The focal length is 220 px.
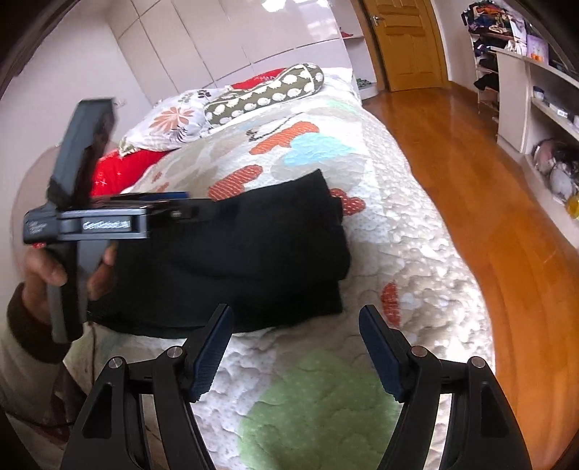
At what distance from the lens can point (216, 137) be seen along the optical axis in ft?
1.828

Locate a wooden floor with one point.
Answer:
(489, 181)

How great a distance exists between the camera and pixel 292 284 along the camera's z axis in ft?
0.503

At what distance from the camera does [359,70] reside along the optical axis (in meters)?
1.830

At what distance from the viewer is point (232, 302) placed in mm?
157

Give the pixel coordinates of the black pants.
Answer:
(253,250)

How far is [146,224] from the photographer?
10.9cm

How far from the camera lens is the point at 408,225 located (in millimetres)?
183

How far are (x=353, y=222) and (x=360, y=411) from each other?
5.77 inches

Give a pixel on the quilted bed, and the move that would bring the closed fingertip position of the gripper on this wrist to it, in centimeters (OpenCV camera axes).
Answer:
(380, 231), offset (7.0, -5.1, 4.7)

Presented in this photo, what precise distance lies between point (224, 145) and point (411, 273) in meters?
0.465

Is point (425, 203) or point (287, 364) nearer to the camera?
point (287, 364)

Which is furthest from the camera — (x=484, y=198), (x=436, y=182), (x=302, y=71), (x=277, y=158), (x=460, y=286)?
(x=436, y=182)

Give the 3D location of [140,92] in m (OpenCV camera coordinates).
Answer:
(-1.760, -1.783, 1.584)

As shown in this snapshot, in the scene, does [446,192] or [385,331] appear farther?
[446,192]

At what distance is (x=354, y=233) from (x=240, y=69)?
2.236 meters

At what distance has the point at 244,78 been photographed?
162.5cm

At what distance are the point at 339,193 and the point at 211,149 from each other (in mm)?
403

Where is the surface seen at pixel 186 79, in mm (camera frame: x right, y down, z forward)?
(-1120, -1751, 1597)

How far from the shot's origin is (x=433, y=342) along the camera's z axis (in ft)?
0.336

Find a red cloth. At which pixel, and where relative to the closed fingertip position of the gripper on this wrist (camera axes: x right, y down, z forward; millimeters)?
(119,170), offset (-728, -363, 539)
